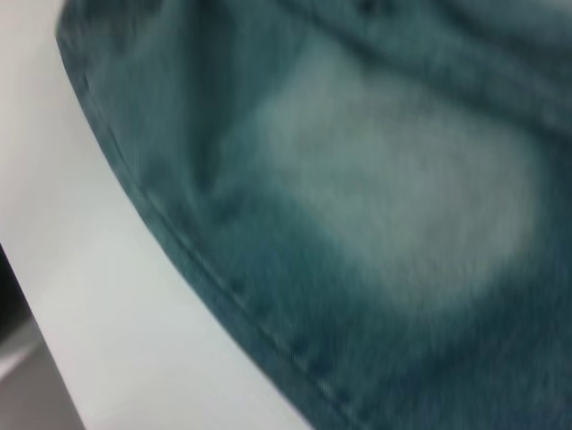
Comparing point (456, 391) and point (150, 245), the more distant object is point (150, 245).
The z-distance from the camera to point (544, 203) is 28 cm.
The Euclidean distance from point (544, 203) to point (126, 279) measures 23 cm.
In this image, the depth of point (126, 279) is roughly 39 cm.
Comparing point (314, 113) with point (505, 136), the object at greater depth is point (314, 113).
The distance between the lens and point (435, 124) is 32 cm.
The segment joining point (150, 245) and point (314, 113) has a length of 12 cm.
